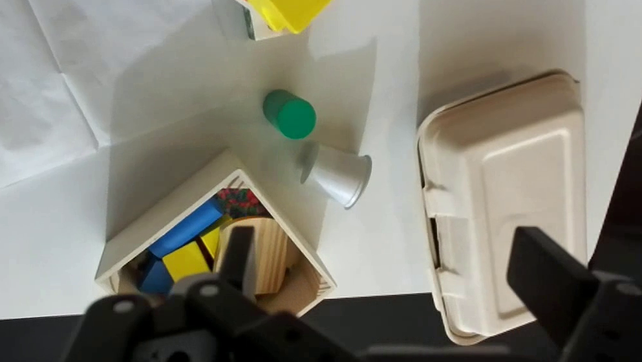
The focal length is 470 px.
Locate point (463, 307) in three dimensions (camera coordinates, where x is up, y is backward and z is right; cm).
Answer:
(-11.7, -44.2, 13.0)

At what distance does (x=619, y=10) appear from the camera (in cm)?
45.6

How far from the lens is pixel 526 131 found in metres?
0.376

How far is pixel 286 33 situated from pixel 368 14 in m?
0.070

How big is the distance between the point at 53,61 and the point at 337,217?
0.853 ft

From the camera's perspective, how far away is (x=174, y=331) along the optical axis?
0.108 m

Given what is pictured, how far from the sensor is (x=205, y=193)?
0.332 metres

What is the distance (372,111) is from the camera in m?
0.416

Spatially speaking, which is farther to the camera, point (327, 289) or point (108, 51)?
point (327, 289)

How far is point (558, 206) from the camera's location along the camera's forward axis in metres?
0.409

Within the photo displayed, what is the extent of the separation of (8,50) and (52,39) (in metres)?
0.030

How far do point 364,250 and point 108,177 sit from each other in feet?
0.786

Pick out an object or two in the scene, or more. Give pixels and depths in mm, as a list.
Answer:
- tipped silvery cup [339,175]: 379 mm
- takeout container [534,203]: 401 mm

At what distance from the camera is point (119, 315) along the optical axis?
3.93 inches

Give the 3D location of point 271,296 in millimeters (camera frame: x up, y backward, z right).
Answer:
(-104, -422, -45)

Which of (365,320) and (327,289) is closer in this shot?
(327,289)

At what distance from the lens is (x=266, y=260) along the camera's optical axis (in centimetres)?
40.1

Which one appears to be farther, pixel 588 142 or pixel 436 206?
pixel 588 142
